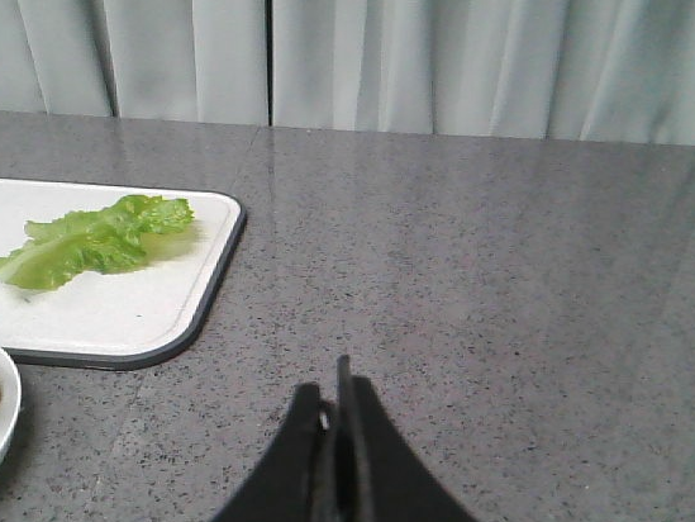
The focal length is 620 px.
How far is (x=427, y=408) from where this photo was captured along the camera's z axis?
14.76 inches

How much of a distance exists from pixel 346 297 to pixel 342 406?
0.366m

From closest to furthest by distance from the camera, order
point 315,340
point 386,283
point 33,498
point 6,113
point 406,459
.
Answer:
point 406,459, point 33,498, point 315,340, point 386,283, point 6,113

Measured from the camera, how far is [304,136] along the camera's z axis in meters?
0.757

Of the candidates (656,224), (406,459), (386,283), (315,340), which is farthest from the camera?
(656,224)

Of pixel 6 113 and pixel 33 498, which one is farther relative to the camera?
pixel 6 113

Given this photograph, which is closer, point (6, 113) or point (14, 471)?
point (14, 471)

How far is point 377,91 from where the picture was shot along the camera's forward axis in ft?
2.521

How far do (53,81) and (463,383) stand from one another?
0.641 metres

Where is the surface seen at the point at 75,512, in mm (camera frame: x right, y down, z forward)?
(-132, 122, 300)

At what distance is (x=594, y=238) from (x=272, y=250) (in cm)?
28.6

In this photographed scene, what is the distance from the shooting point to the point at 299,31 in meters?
0.724

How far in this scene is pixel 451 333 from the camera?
43.8cm

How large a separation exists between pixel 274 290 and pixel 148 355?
114mm

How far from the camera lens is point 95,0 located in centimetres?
72.5

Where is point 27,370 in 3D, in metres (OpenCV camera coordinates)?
(-0.199, 0.068, 0.384)

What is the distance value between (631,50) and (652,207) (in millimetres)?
207

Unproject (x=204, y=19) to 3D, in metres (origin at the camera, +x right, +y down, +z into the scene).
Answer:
(-0.166, -0.279, 0.719)

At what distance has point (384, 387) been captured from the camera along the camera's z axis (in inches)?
15.26

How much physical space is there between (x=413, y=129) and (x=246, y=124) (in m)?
0.210

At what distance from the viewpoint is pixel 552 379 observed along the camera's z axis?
40.3cm

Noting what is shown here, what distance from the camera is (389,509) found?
0.240 feet
